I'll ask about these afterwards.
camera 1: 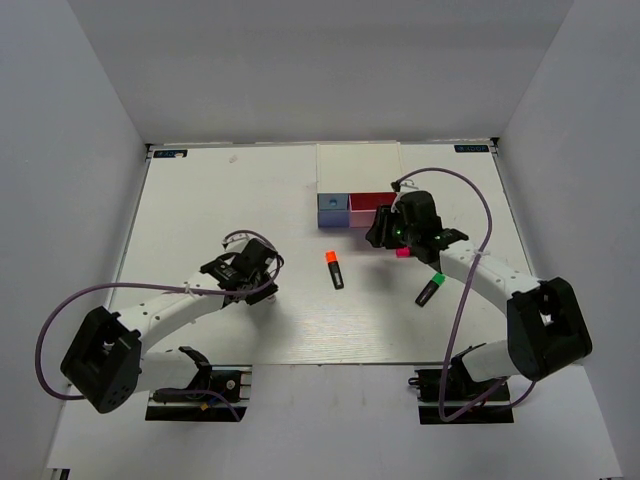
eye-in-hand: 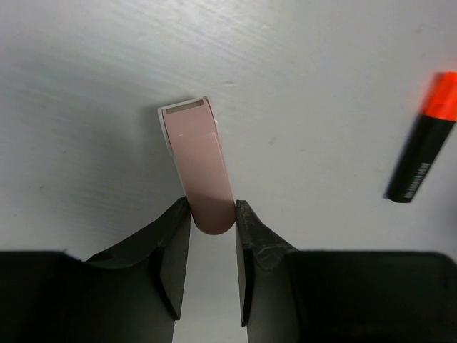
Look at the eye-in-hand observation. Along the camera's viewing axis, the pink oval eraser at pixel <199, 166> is 13 cm out.
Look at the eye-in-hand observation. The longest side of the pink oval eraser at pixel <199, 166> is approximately 7 cm.
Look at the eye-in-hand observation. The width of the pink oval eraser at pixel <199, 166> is 2 cm.
